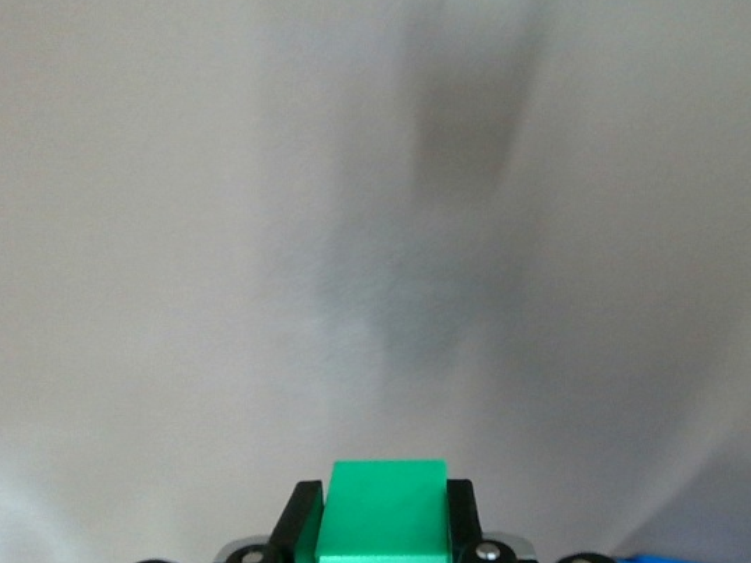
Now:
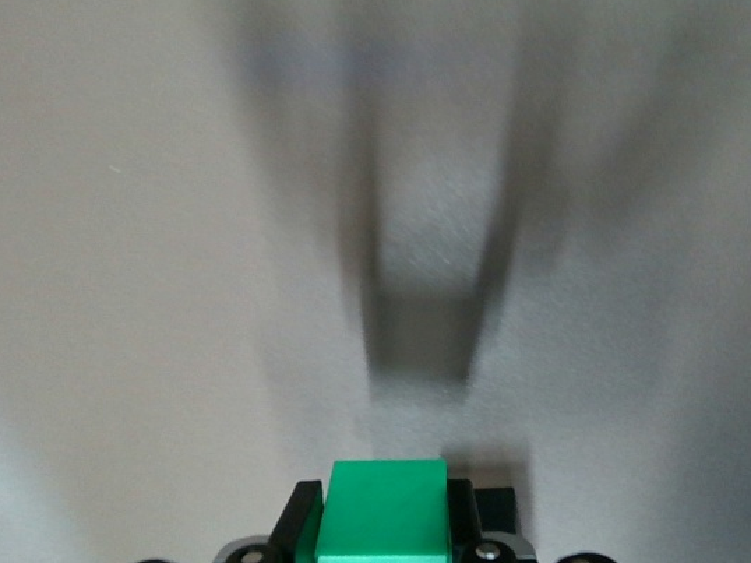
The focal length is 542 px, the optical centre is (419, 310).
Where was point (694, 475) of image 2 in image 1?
out of view
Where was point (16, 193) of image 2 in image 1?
[133, 465]
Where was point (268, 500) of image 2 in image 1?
out of view
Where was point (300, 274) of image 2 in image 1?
[272, 504]
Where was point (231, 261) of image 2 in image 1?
[237, 497]
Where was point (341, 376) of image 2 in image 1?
hidden
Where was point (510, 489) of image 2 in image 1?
out of view
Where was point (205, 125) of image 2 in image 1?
[237, 453]
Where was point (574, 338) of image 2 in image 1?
hidden
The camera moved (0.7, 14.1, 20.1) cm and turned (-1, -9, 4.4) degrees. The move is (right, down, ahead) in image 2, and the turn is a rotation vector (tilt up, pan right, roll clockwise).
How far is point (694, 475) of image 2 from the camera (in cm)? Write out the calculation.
In image 1: out of view, so can't triangulate
Depth by eye ≈ 21.2 cm
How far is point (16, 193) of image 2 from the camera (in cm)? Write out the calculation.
In image 1: (133, 465)
Lens distortion: small
With the camera's turn undone = (133, 465) rotated by (1, 9, -4.4) degrees = (246, 462)
Parallax in y = 462 - 193 = 269 px
Pixels from centre = 462 - 310 = 152 px
Depth = (focal length * move down - pixels from centre * move ahead) / parallax = (542 * 14.1 - 152 * 20.1) / 269 = (7642.2 - 3055.2) / 269 = 4587 / 269 = 17.1 cm
